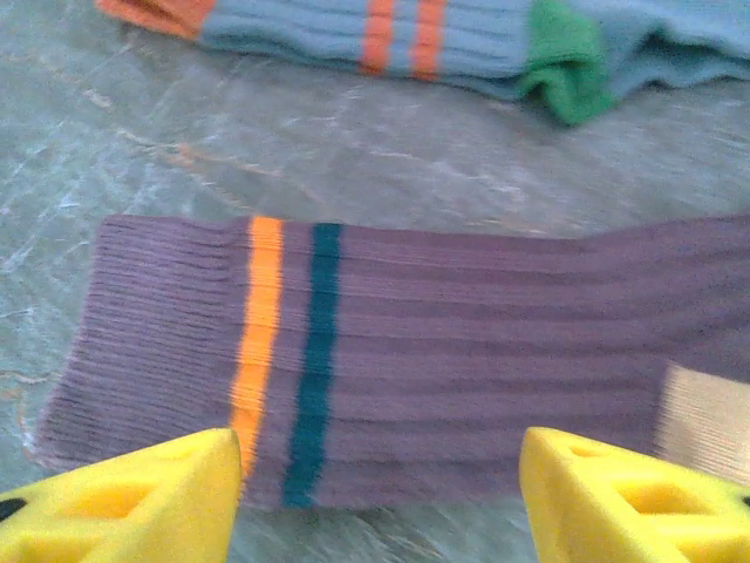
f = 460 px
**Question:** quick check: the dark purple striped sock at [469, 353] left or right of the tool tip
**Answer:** Right

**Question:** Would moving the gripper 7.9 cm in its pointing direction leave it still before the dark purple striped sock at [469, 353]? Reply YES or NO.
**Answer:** NO

